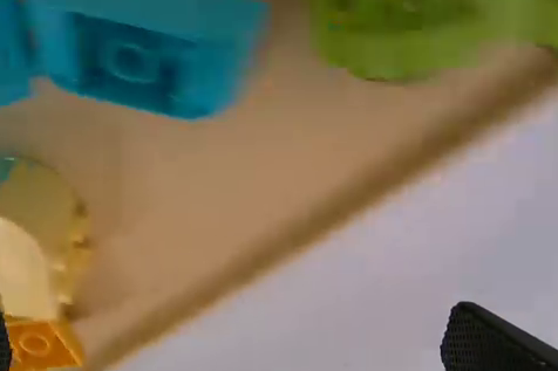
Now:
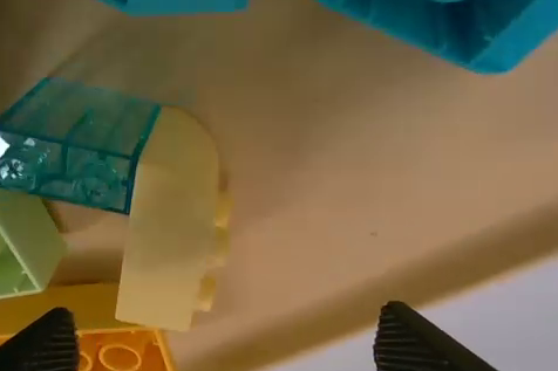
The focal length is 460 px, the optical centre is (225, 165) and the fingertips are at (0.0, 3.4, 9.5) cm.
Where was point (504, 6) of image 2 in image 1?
[177, 83]
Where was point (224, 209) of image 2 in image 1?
[75, 229]
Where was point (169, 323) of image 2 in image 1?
[43, 314]
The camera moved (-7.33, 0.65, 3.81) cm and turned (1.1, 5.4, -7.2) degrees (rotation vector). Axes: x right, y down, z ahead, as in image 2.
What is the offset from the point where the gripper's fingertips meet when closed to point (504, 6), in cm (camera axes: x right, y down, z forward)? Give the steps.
Match in image 1: (177, 83)
Lens distortion: small
Without the rotation = (177, 83) rotated by (-1.1, -5.4, 7.2) degrees = (143, 83)
Shift in x = 143 - 504 = -361 px
Pixels from centre = 143 - 225 = -82 px
Depth = (focal length · move right - pixels from centre · move ahead) / shift = (460 · (-7.33) - (-82) · 3.81) / (-361) = (-3371.8 - (-312.42)) / (-361) = -3059.38 / (-361) = 8.5 cm
Right of the camera = (x - centre x) · depth / focal length = (504 - 225) · 8.5 / 460 = 5.2 cm
Down from the camera = (y - centre y) · depth / focal length = (6 - 165) · 8.5 / 460 = -2.9 cm
Offset = (right, down, depth) - fingertips = (5.2, -2.9, 8.5) - (0.0, 3.4, 9.5) = (5.2, -6.3, -1.0) cm
Between the fingers? no
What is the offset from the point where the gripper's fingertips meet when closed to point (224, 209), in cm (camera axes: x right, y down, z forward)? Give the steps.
Match in image 1: (75, 229)
Lens distortion: small
Without the rotation = (75, 229) rotated by (-1.1, -5.4, 7.2) degrees = (17, 218)
Shift in x = 17 - 224 = -207 px
Pixels from centre = 17 - 225 = -208 px
Depth = (focal length · move right - pixels from centre · move ahead) / shift = (460 · (-7.33) - (-208) · 3.81) / (-207) = (-3371.8 - (-792.48)) / (-207) = -2579.32 / (-207) = 12.5 cm
Right of the camera = (x - centre x) · depth / focal length = (224 - 225) · 12.5 / 460 = 0.0 cm
Down from the camera = (y - centre y) · depth / focal length = (209 - 165) · 12.5 / 460 = 1.2 cm
Offset = (right, down, depth) - fingertips = (0.0, 1.2, 12.5) - (0.0, 3.4, 9.5) = (0.0, -2.2, 3.0) cm
Between the fingers? no
